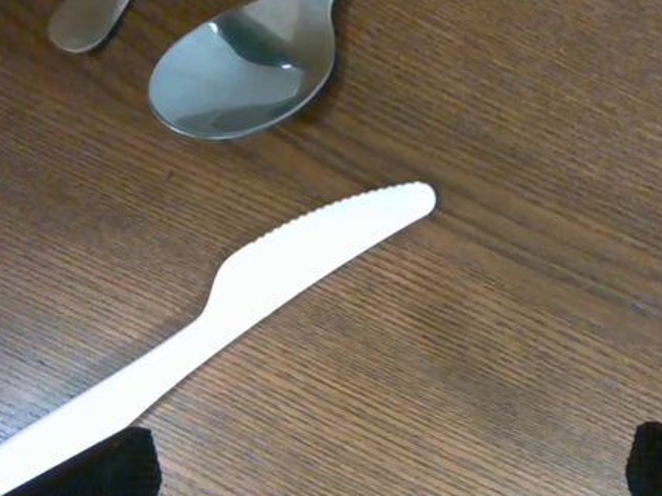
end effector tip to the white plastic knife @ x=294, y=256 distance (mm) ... 83
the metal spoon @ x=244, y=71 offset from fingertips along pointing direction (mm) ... 91
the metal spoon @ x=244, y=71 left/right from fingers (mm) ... 46 to the left
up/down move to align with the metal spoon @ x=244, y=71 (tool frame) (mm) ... 61 up
